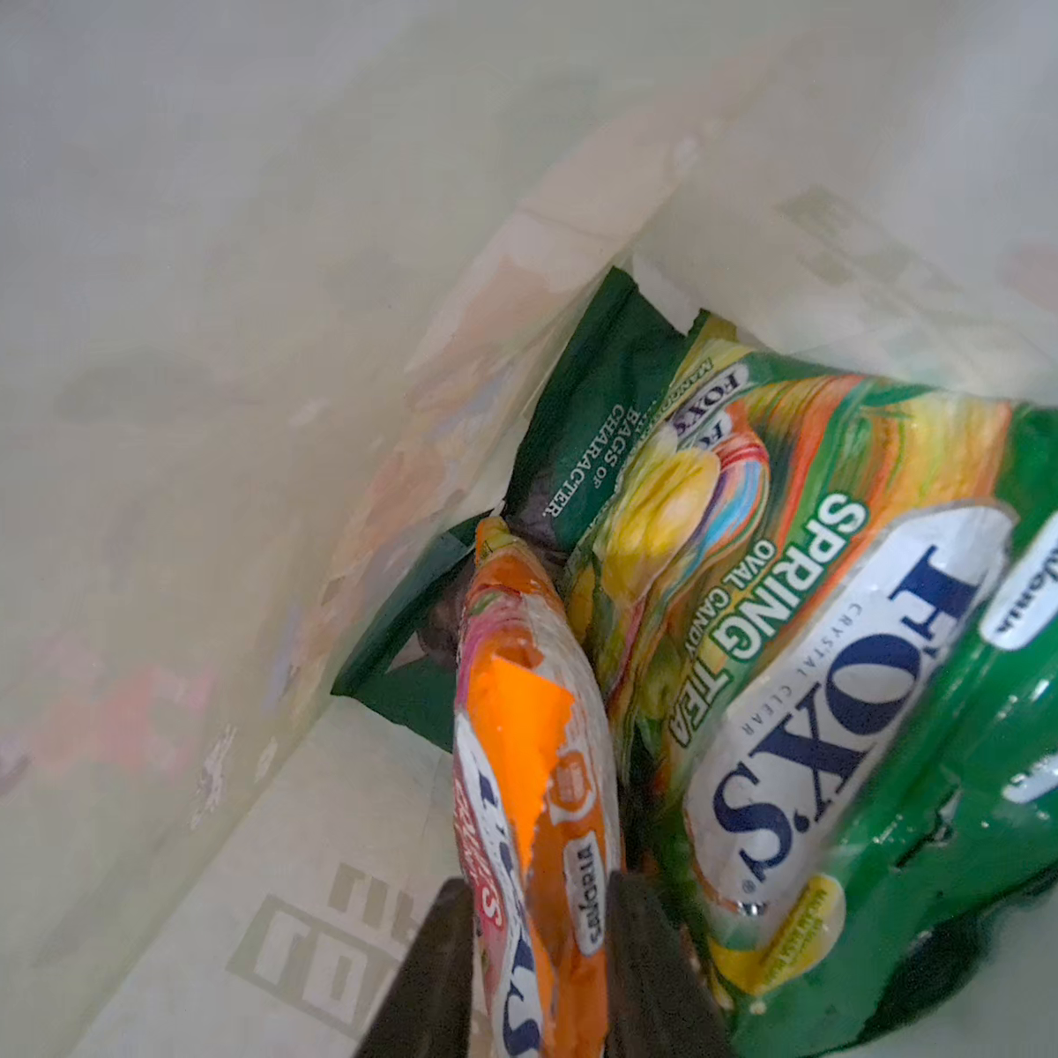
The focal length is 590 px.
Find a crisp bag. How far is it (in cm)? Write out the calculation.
Pixel: (531, 740)
Edge pixels: (454, 793), (614, 782)
Span in the image = sqrt((614 - 454)^2 + (793 - 782)^2) = 160 px
Actual span: about 3.3 cm
Depth = focal length * actual span / span in the image = 590 * 3.3 / 160 = 12.2 cm
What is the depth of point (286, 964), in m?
0.161
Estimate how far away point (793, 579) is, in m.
0.133
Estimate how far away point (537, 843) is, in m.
0.103
